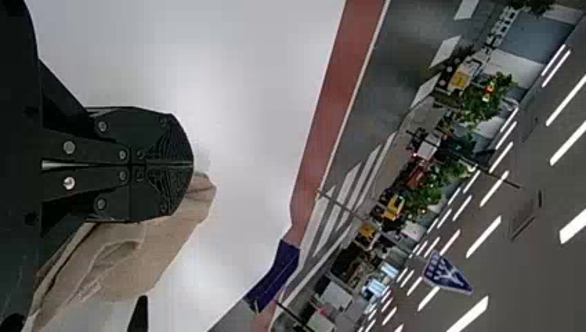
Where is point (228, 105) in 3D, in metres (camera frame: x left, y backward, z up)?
(0.091, -0.421, 0.083)

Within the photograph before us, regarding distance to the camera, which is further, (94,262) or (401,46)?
(401,46)

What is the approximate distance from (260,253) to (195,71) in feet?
2.065

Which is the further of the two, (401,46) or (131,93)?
(401,46)

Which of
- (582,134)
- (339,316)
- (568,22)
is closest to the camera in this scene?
(582,134)

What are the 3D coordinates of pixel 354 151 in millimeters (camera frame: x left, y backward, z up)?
(-921, -4506, 198)

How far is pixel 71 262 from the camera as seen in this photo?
11.33 inches

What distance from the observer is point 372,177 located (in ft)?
22.528

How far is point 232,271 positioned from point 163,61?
0.585 metres

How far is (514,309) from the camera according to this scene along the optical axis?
12.304 feet

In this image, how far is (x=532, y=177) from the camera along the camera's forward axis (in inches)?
219.94

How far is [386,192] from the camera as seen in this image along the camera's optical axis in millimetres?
9433

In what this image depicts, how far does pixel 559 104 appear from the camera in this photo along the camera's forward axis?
269.58 inches

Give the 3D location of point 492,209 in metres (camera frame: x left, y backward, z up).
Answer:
(-4.390, -6.531, -0.988)

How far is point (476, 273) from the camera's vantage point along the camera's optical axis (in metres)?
5.415

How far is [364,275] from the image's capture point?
859.7 centimetres

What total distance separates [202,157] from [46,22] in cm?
24.0

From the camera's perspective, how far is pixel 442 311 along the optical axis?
5399 millimetres

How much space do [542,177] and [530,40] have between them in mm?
7204

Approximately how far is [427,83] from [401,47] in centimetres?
324.6

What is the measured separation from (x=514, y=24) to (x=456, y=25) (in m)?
6.100

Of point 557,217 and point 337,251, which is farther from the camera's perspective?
point 337,251

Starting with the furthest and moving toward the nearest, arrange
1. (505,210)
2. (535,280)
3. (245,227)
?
(505,210) → (535,280) → (245,227)
